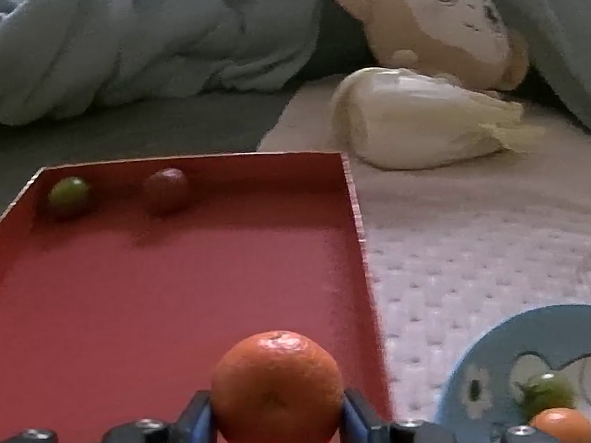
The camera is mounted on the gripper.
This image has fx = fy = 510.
[request] what is distance of the red tray near [92, 323] to the camera
Answer in a sentence.
[reply] The red tray near [92, 323] lies at roughly 0.285 metres from the camera.
[request] Now determine: the orange fruit near [276, 392] or the green fruit near [549, 389], which is farther from the camera? Answer in a sentence.
[reply] Of the pair the orange fruit near [276, 392] and the green fruit near [549, 389], the one farther out is the green fruit.
[request] Planning a pinch grasp on the dark fruit near [169, 186]: how wide is it? Tell me briefly.
[reply] Width-wise, the dark fruit near [169, 186] comes in at 0.034 metres.
